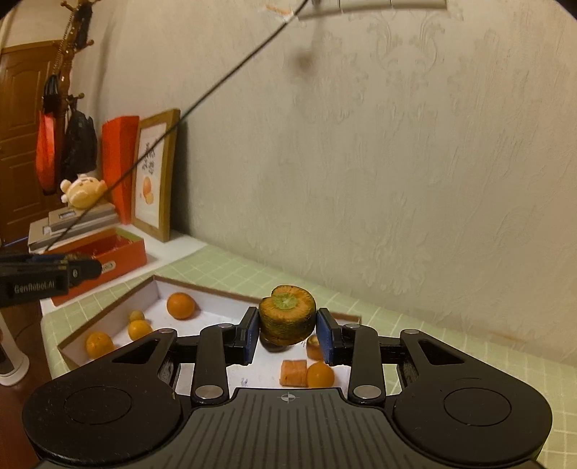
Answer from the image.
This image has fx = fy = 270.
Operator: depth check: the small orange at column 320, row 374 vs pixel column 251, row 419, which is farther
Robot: The farther one is the small orange at column 320, row 374.
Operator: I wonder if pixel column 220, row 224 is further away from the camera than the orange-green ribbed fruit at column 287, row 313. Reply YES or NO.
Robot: YES.
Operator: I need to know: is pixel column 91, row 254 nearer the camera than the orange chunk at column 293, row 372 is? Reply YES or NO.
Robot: NO.
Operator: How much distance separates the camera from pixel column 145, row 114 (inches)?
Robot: It's about 29.0 inches away.
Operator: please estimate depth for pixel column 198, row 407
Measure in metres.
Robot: 0.052 metres.
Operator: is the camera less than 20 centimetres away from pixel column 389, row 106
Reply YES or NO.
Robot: NO.
